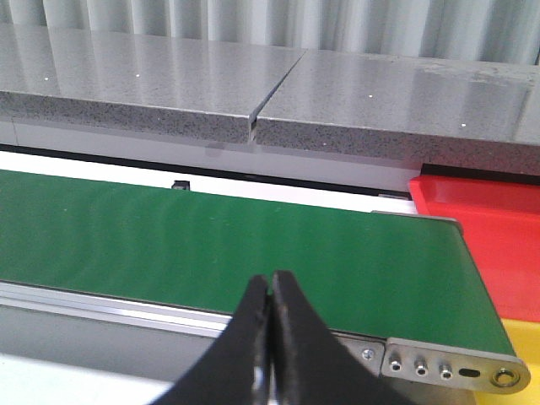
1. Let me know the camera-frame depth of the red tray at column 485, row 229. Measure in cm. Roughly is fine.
49
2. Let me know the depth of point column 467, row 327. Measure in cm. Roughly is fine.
26
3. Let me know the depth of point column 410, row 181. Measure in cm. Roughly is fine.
53
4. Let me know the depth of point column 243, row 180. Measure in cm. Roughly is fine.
59
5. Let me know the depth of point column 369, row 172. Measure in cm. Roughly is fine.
55
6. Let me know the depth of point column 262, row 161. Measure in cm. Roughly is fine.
57
